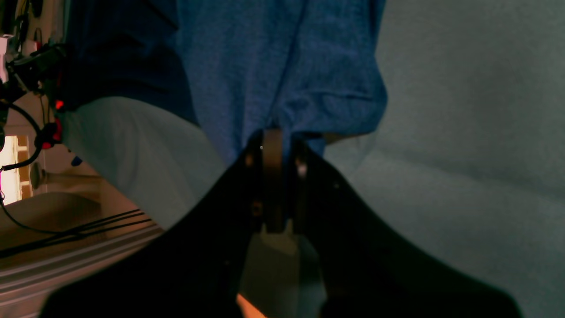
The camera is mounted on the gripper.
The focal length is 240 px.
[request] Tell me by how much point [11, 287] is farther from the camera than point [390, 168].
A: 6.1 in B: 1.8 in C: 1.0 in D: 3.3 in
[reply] A: 6.1 in
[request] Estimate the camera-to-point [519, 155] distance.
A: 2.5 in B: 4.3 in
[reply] B: 4.3 in
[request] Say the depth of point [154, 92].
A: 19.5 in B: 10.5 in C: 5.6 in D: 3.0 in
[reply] B: 10.5 in
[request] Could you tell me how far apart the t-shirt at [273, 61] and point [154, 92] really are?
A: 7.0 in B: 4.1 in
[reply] A: 7.0 in
